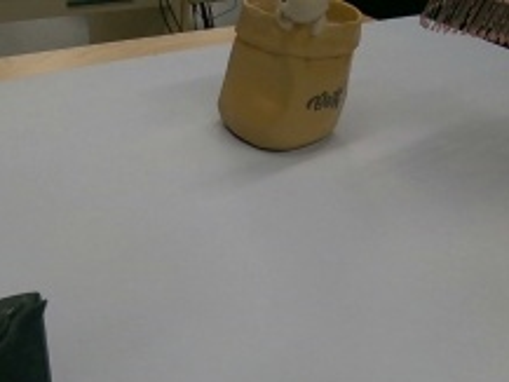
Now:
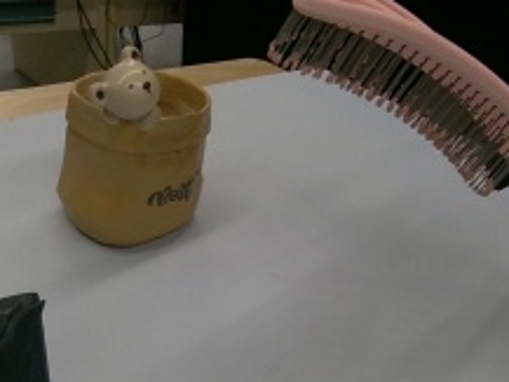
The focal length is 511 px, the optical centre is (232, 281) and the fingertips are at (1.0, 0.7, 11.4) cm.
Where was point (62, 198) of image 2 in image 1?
[221, 110]
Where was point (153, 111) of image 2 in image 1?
[322, 17]
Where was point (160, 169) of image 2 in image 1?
[320, 75]
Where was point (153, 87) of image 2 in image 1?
out of view
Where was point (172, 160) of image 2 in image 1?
[330, 66]
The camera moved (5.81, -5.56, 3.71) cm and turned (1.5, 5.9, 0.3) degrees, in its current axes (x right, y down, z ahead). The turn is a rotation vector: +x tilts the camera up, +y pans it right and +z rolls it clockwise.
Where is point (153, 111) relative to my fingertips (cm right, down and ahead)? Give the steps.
Same point in image 1: (322, 17)
Lens distortion: small
With the camera's turn undone = (322, 17) rotated by (-1.5, -5.9, -0.3) degrees = (266, 37)
Disparity in x = 266 - 153 = 113 px
Pixels from centre = 266 - 232 = 34 px
Depth = (focal length × move right - pixels from centre × move ahead) / disparity = (511 × 5.81 - 34 × 3.71) / 113 = (2968.91 - 126.14) / 113 = 2842.77 / 113 = 25.2 cm
Right of the camera = (x - centre x) × depth / focal length = (153 - 232) × 25.2 / 511 = -3.9 cm
Down from the camera = (y - centre y) × depth / focal length = (111 - 281) × 25.2 / 511 = -8.4 cm
Offset = (right, down, depth) - fingertips = (-3.9, -8.4, 25.2) - (1.0, 0.7, 11.4) = (-4.9, -9.1, 13.8) cm
If I closed now, would that point be between the fingertips? no
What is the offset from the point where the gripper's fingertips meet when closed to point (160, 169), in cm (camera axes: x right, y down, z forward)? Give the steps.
Same point in image 1: (320, 75)
Lens distortion: small
With the camera's turn undone = (320, 75) rotated by (-1.5, -5.9, -0.3) degrees = (265, 92)
Disparity in x = 265 - 160 = 105 px
Pixels from centre = 265 - 232 = 33 px
Depth = (focal length × move right - pixels from centre × move ahead) / disparity = (511 × 5.81 - 33 × 3.71) / 105 = (2968.91 - 122.43) / 105 = 2846.48 / 105 = 27.1 cm
Right of the camera = (x - centre x) × depth / focal length = (160 - 232) × 27.1 / 511 = -3.8 cm
Down from the camera = (y - centre y) × depth / focal length = (169 - 281) × 27.1 / 511 = -5.9 cm
Offset = (right, down, depth) - fingertips = (-3.8, -5.9, 27.1) - (1.0, 0.7, 11.4) = (-4.8, -6.6, 15.7) cm
If I closed now, would that point be between the fingertips? no
